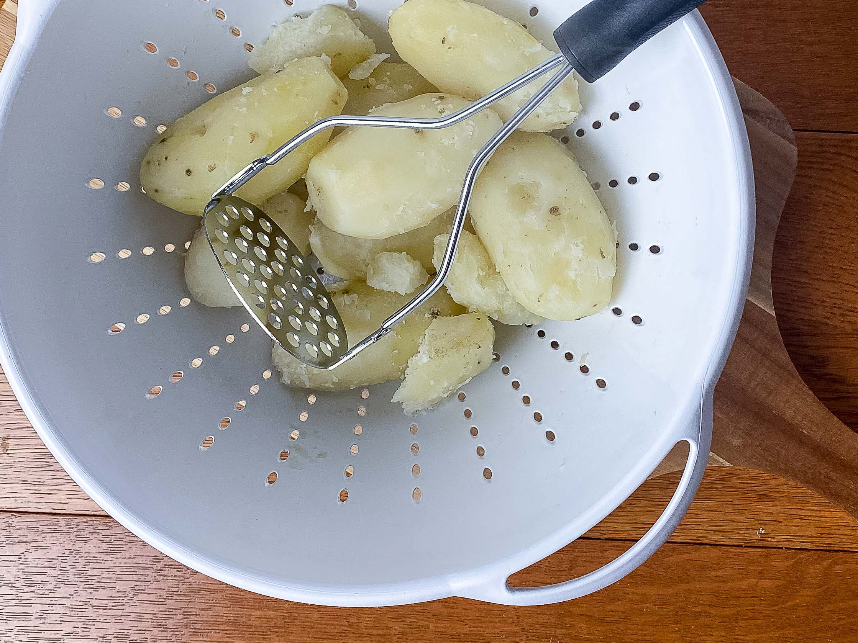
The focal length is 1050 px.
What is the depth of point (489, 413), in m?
0.434
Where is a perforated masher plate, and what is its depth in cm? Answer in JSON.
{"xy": [276, 281], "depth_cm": 42.0}
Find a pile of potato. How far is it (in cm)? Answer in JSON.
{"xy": [401, 189], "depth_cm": 39.6}
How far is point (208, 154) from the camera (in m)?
0.405
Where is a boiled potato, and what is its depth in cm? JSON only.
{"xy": [242, 136], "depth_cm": 40.2}
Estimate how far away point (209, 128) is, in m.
0.406
